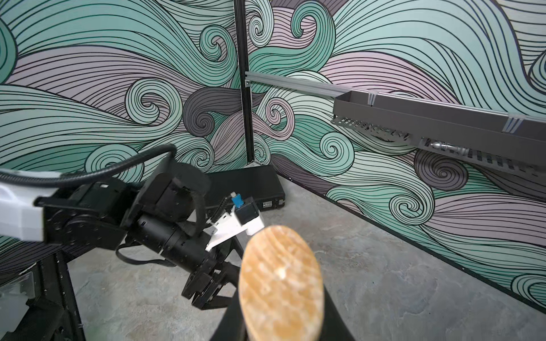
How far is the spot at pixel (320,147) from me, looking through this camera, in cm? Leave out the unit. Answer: 75.6
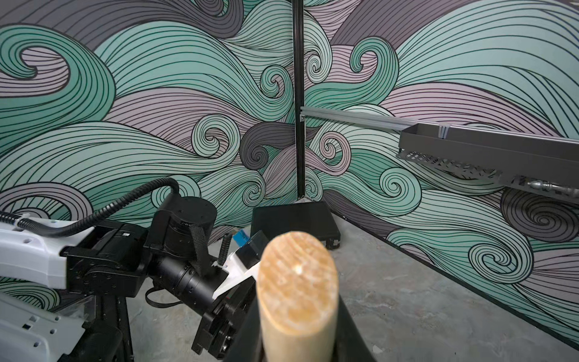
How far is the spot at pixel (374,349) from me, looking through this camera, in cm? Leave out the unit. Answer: 44.4
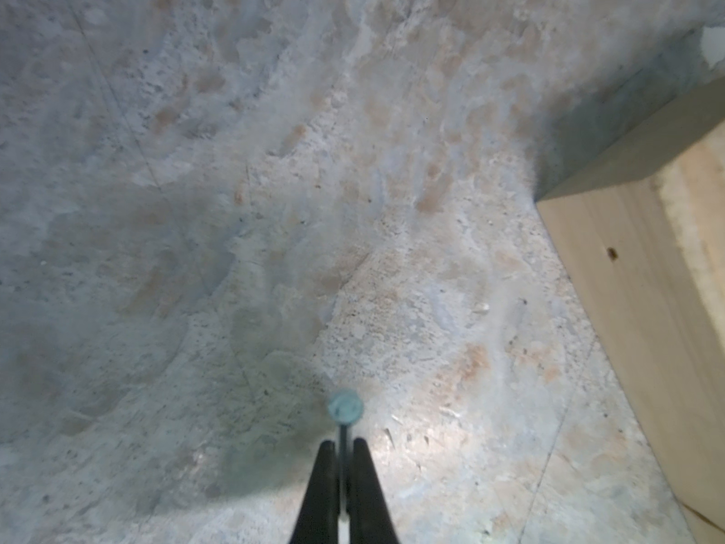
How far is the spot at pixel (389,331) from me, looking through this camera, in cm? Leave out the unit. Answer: 10.9
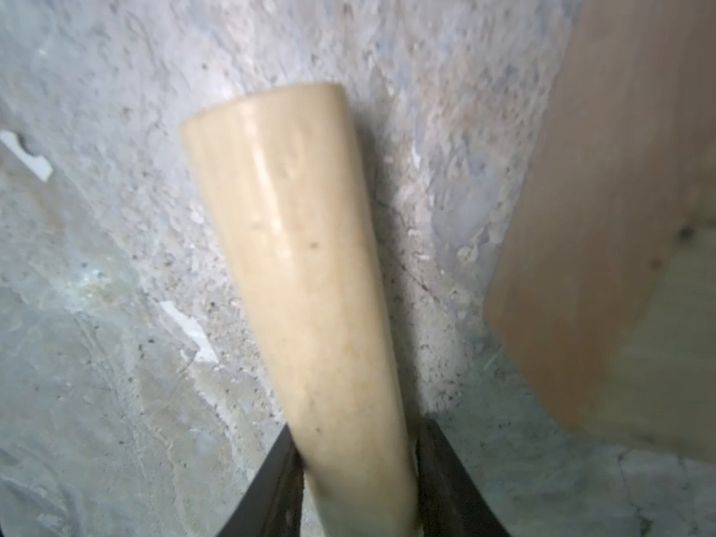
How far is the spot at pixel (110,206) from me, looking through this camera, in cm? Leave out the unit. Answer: 8.1
